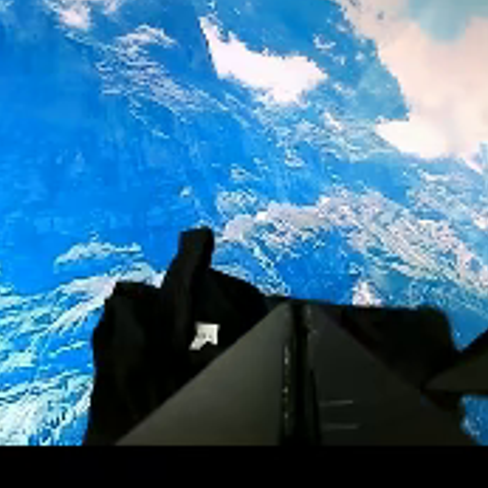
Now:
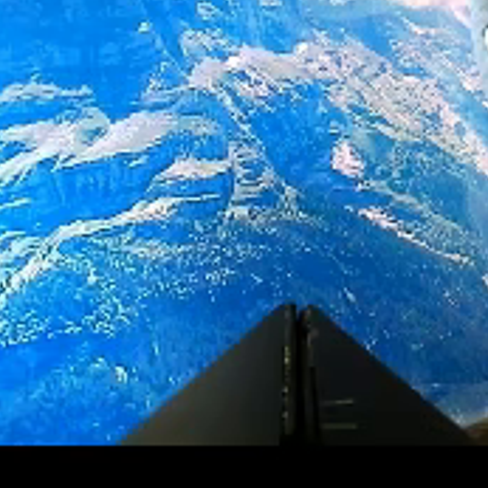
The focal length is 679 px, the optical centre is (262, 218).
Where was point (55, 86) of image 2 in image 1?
[110, 244]
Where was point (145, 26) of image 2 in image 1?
[186, 191]
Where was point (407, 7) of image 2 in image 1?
[421, 158]
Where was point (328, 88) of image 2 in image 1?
[348, 235]
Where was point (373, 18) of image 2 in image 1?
[390, 171]
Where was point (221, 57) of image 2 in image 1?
[251, 213]
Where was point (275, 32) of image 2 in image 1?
[299, 188]
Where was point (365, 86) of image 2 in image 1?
[382, 230]
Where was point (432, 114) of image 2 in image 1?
[448, 252]
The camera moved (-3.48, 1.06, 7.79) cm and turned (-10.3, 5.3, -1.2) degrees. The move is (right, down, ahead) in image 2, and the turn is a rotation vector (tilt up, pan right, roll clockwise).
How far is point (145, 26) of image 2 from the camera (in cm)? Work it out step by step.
Same point in image 1: (186, 191)
Lens distortion: small
Without the rotation = (186, 191) rotated by (10.3, -5.3, 1.2) degrees = (121, 63)
Shift in y = 63 − 26 = 37 px
Pixels from centre = 63 − 218 = -155 px
Depth = (focal length × move down − pixels from centre × move ahead) / shift = (679 × 1.06 − (-155) × 7.79) / 37 = (719.74 − (-1207.45)) / 37 = 1927.19 / 37 = 52.1 cm
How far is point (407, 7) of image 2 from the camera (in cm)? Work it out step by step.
Same point in image 1: (421, 158)
Lens distortion: small
Without the rotation = (421, 158) rotated by (10.3, -5.3, 1.2) degrees = (362, 37)
Shift in x = 362 − 407 = -45 px
Pixels from centre = 362 − 262 = 100 px
Depth = (focal length × move right − pixels from centre × move ahead) / shift = (679 × (-3.48) − 100 × 7.79) / (-45) = (-2362.92 − 779) / (-45) = -3141.92 / (-45) = 69.8 cm
